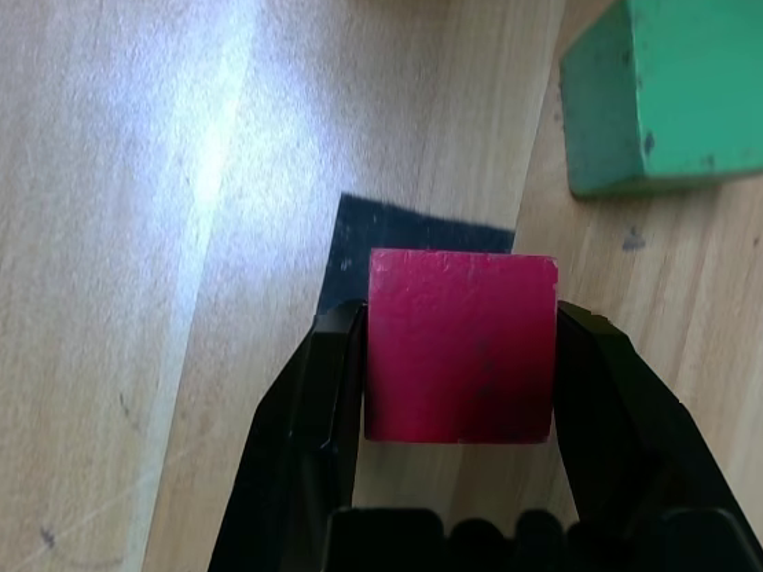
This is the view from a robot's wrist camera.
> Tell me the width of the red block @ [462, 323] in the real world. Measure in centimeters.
3.9 cm.
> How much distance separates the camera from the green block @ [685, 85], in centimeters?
11.4 cm.
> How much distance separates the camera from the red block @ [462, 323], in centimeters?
11.4 cm.
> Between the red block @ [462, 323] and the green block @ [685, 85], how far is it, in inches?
2.7 in.
